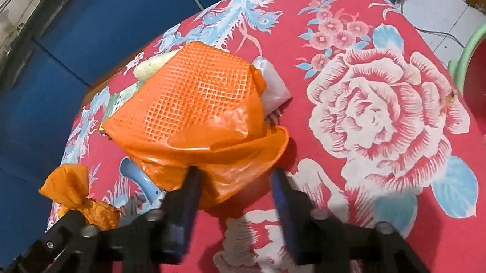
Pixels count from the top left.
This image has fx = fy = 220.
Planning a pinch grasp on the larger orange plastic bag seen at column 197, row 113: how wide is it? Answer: 91 mm.
